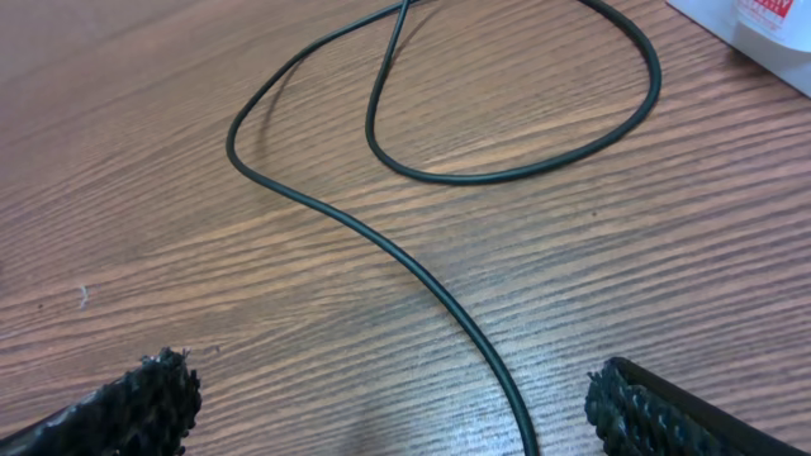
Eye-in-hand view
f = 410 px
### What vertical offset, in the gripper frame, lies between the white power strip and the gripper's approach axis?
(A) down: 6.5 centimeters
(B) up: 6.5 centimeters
B

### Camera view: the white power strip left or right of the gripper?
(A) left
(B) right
B

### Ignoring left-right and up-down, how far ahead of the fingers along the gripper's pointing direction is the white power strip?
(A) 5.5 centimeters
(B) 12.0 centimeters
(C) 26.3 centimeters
B

